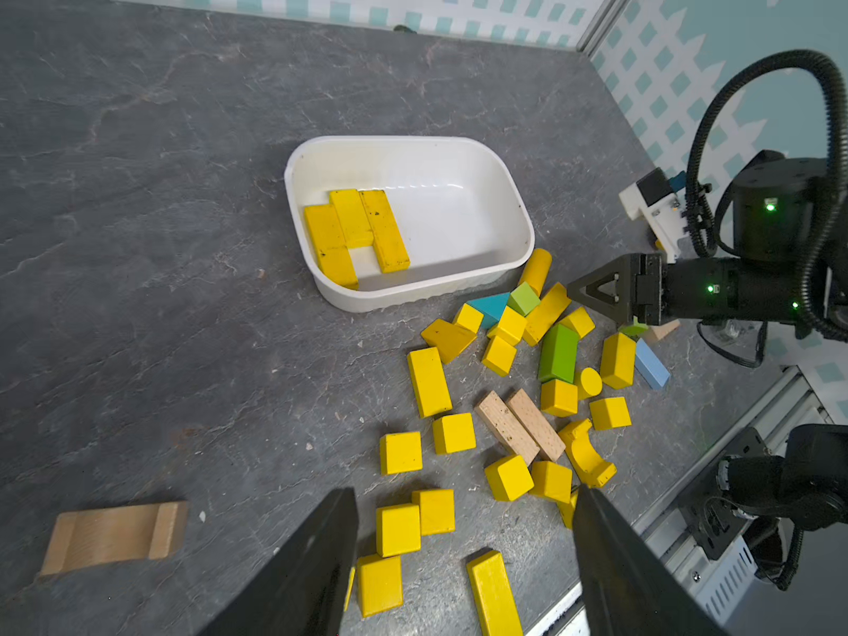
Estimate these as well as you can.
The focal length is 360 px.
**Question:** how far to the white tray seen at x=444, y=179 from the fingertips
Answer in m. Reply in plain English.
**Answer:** The distance from the fingertips to the white tray is 0.406 m.

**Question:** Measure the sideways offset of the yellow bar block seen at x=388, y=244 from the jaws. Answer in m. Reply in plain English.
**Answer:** The side-to-side move that centers the gripper on the yellow bar block seen at x=388, y=244 is 0.077 m to the left.

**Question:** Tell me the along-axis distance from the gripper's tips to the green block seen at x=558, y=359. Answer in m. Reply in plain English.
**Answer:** Counting only the direction the gripper points, the green block seen at x=558, y=359 is ahead of the jaw tips by 0.269 m.

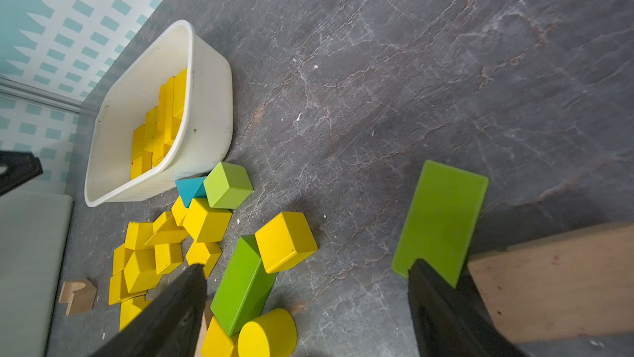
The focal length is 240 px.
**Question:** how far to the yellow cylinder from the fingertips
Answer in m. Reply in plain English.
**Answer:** The distance from the fingertips to the yellow cylinder is 0.095 m.

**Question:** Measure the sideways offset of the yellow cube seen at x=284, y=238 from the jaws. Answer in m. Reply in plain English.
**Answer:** The side-to-side move that centers the gripper on the yellow cube seen at x=284, y=238 is 0.014 m to the left.

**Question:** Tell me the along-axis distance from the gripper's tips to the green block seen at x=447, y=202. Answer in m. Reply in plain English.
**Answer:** Counting only the direction the gripper points, the green block seen at x=447, y=202 is ahead of the jaw tips by 0.032 m.

